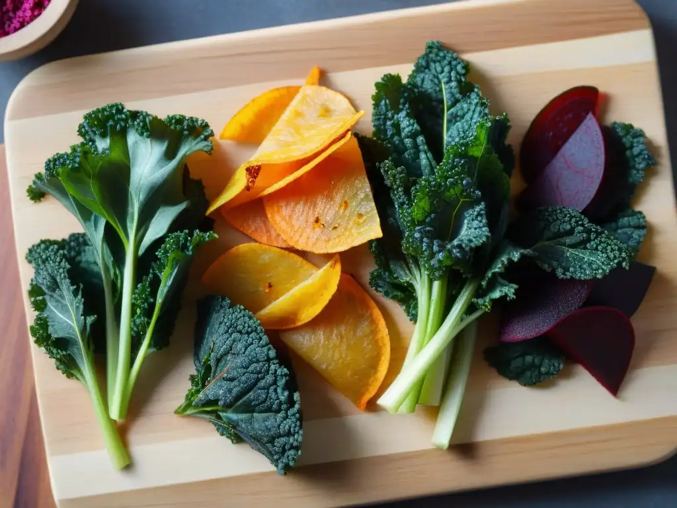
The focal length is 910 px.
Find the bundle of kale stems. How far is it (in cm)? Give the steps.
Pixel: (457, 225)
Edges: (440, 45), (447, 445)
Apparent size = sqrt((447 - 440)**2 + (445 - 45)**2) = 400 px
Actual size ~ 21.8 cm
Depth = focal length * actual size / apparent size = 910 * 21.8 / 400 = 49.6 cm
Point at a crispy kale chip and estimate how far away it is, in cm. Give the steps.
Pixel: (243, 384)
Edges: (201, 300), (286, 471)
Apparent size = sqrt((286 - 201)**2 + (471 - 300)**2) = 191 px
Actual size ~ 10.4 cm
Depth = focal length * actual size / apparent size = 910 * 10.4 / 191 = 49.5 cm
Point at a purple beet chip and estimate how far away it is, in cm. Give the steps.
Pixel: (570, 171)
Edges: (530, 208), (601, 128)
Apparent size = sqrt((601 - 530)**2 + (208 - 128)**2) = 107 px
Actual size ~ 6.1 cm
Depth = focal length * actual size / apparent size = 910 * 6.1 / 107 = 51.9 cm
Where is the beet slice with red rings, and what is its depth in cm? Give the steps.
Pixel: (555, 129)
Edges: (521, 170), (590, 86)
Apparent size = sqrt((590 - 521)**2 + (170 - 86)**2) = 109 px
Actual size ~ 6.3 cm
Depth = focal length * actual size / apparent size = 910 * 6.3 / 109 = 52.6 cm
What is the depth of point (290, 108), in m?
0.520
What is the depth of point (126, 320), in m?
0.510
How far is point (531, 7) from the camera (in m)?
0.535
